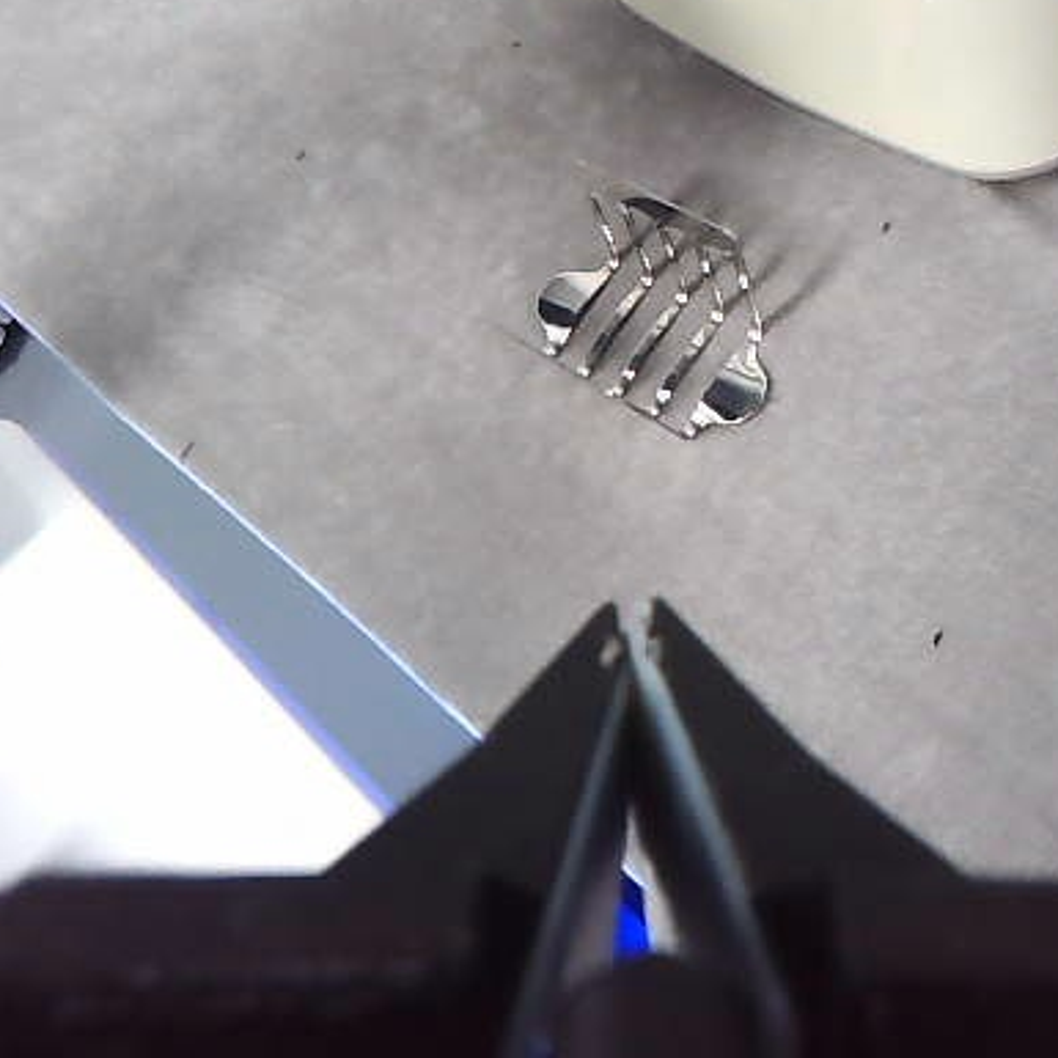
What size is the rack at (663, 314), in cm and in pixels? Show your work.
Physical size ≈ 8.7 cm
Edges: (622, 403), (719, 224)
Apparent size = √((719 − 622)² + (403 − 224)²) = 204 px
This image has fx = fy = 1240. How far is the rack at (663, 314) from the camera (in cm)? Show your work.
Distance = focal length × physical size ÷ apparent size = 1240 × 8.7 ÷ 204 = 52.9 cm
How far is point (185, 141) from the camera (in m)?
0.647
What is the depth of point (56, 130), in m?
0.684
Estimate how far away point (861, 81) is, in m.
0.450
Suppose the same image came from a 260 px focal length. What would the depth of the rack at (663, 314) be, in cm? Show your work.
Distance = focal length × physical size ÷ apparent size = 260 × 8.7 ÷ 204 = 11.1 cm
